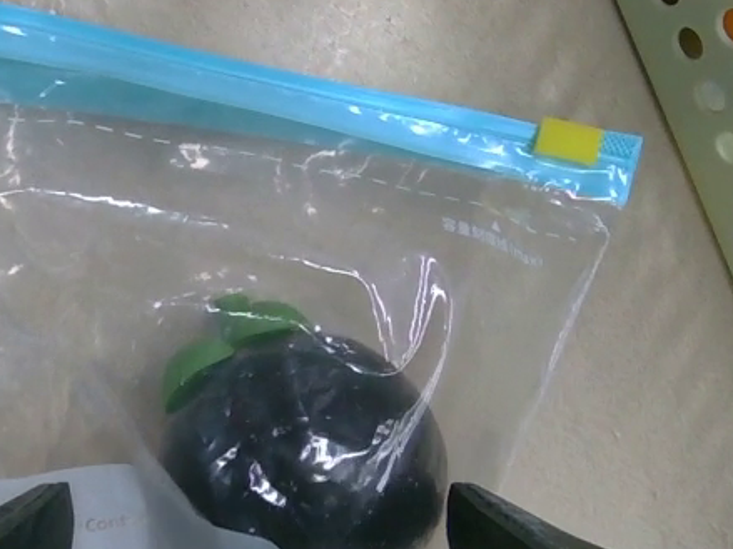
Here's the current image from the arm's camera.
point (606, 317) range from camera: 22.5 cm.
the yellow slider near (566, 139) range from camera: 16.2 cm.
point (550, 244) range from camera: 21.8 cm.
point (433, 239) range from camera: 20.7 cm.
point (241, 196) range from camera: 19.0 cm.
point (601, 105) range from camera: 22.1 cm.
